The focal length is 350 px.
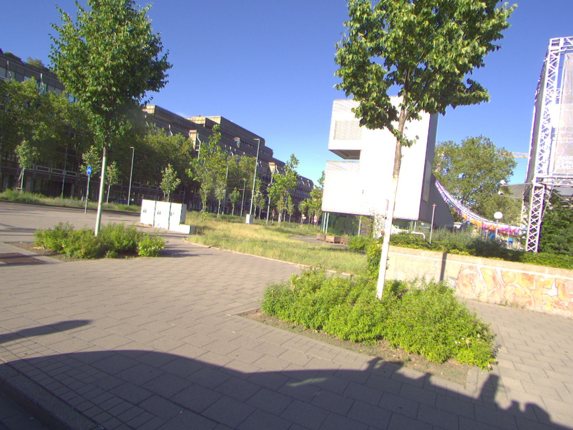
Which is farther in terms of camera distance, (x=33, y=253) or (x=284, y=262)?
(x=284, y=262)

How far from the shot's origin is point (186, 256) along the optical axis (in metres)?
9.39

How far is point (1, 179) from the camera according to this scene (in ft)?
199

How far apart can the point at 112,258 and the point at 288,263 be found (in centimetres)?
465

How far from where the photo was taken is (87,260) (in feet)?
24.8

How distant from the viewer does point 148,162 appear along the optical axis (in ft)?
225

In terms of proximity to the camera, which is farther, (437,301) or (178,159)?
(178,159)

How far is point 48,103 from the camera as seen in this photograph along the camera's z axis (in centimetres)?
5415

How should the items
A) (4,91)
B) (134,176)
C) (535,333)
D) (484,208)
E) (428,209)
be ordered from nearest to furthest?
(535,333) → (428,209) → (4,91) → (484,208) → (134,176)

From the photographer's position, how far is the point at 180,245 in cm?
1169

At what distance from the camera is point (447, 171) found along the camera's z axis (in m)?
79.9

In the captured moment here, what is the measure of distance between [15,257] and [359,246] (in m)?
19.5

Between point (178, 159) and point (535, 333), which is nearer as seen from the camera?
point (535, 333)

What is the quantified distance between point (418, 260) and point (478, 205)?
67281 millimetres

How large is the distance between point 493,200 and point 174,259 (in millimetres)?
69154

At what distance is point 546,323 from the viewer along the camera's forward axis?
633cm

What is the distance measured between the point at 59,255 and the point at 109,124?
3259 millimetres

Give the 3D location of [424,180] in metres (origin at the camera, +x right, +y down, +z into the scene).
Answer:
(12.42, -2.97, 31.83)

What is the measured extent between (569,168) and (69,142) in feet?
215

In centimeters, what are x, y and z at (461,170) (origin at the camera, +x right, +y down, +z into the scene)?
(3238, -799, 6545)

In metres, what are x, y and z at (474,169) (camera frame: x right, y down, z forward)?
(37.58, -8.67, 70.47)

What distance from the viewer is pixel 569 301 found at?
705 cm

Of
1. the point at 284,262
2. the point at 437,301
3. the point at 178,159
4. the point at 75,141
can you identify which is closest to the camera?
the point at 437,301
